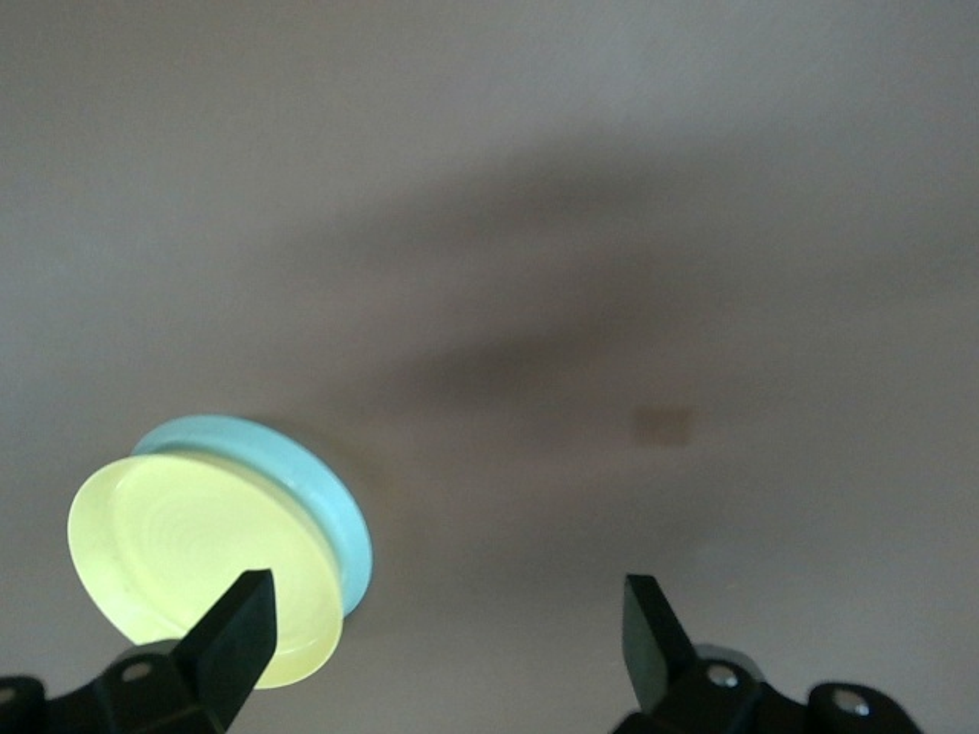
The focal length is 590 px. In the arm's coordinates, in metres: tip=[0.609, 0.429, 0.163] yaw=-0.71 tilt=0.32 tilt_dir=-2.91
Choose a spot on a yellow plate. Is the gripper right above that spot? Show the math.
Yellow plate: at (164, 526)
Where the gripper would land: (529, 366)
Error right in the image ≈ -0.229 m
Error up in the image ≈ -0.112 m
Image right, in the arm's axes = (cos(yaw), sin(yaw)) = (cos(-0.71), sin(-0.71)) = (0.758, -0.652)
Image up, in the arm's axes = (-sin(yaw), cos(yaw)) = (0.652, 0.758)
Move = error right * image right + error up * image up = -0.229 * (0.758, -0.652) + (-0.112) * (0.652, 0.758) = (-0.247, 0.064) m
Target = tip + move = (0.609, 0.429) + (-0.247, 0.064) = (0.362, 0.493) m
Length of the move = sqrt((-0.247)^2 + 0.064^2) = 0.255 m
Lined up (within 0.02 m)? 0.255 >= 0.02, so no
